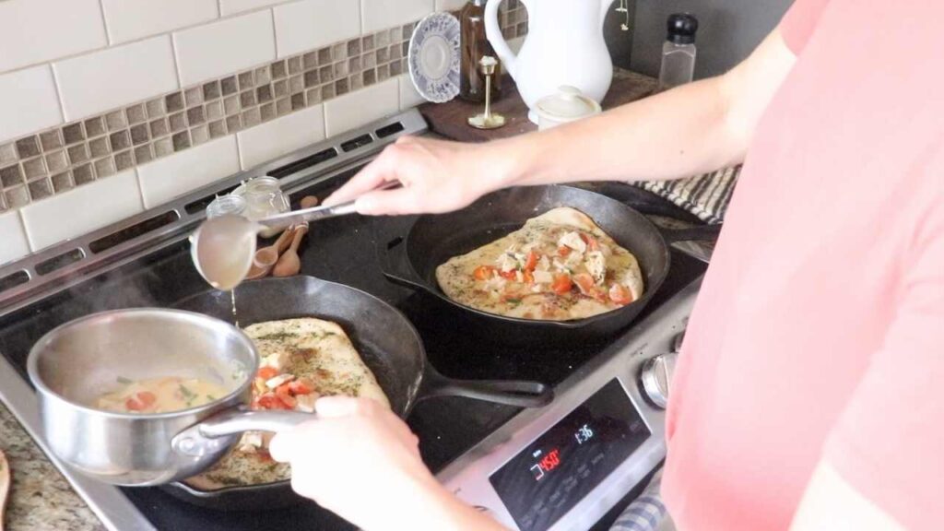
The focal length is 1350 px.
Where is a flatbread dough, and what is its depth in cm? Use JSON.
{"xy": [546, 271], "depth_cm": 150.2}
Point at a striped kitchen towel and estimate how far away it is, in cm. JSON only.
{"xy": [699, 193], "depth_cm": 161.1}
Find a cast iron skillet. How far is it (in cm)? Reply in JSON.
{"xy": [371, 347], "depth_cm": 138.6}
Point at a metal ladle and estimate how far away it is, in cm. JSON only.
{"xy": [239, 240], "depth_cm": 127.6}
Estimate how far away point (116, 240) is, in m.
1.47
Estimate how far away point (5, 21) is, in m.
1.30
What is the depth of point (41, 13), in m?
1.32
